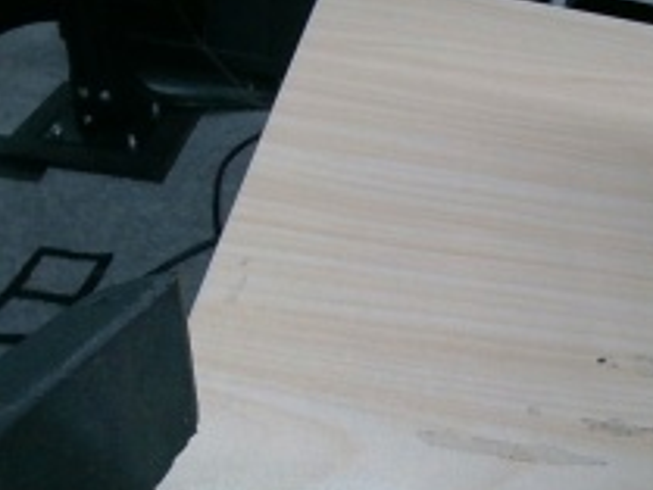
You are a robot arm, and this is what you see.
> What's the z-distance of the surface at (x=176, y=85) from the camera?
Maybe 152.7 centimetres.
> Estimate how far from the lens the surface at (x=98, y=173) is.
I'd estimate 136.4 centimetres.
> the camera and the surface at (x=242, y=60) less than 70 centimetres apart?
Nope.
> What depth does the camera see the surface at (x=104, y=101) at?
About 138.3 centimetres.
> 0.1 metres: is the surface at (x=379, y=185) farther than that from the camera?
Yep.
